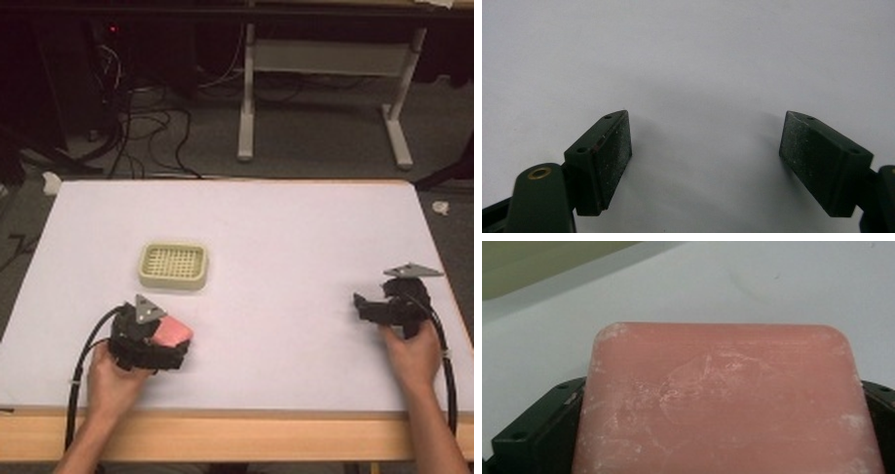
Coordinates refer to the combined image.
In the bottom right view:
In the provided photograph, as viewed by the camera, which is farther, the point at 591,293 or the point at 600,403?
the point at 591,293

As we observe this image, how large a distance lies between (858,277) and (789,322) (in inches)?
1.65

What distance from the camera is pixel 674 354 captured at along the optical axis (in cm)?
7.5

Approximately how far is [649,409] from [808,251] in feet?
0.389

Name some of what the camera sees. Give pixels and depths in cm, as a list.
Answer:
- soap bar [727,417]: 6.8 cm
- green dish [530,244]: 12.4 cm

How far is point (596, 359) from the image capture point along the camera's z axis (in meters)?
0.076

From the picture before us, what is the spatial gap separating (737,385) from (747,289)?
0.075 meters

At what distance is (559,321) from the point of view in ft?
0.420

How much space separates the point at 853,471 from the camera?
6.3 cm

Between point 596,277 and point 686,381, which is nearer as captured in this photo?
point 686,381

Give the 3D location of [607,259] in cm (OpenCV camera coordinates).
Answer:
(-3.8, -4.5, 14.4)

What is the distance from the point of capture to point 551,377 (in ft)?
0.381

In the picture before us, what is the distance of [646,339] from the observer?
0.255ft

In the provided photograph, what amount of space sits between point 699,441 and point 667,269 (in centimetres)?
9.7

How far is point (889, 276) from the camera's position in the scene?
0.139m

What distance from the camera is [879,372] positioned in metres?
0.116

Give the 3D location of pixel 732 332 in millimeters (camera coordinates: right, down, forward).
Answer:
(11, -6, 80)
